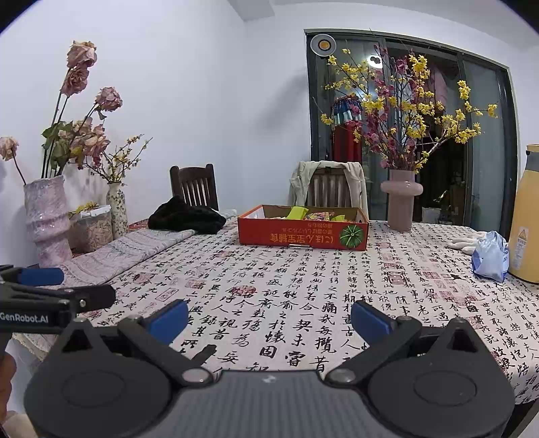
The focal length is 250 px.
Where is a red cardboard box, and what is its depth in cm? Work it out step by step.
Location: (255, 230)
Edges: (238, 222), (368, 229)
Size in pixels = √((368 - 238)² + (229 - 222)²) = 130 px
True size ≈ 32.2 cm
Depth = focal length · true size / size in pixels = 250 · 32.2 / 130 = 61.9 cm
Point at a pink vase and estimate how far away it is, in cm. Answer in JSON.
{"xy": [401, 187], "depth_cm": 70.5}
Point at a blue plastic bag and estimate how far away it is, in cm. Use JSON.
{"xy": [485, 256], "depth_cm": 38.4}
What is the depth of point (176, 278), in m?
0.450
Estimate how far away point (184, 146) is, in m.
1.261
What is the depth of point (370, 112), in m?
0.602
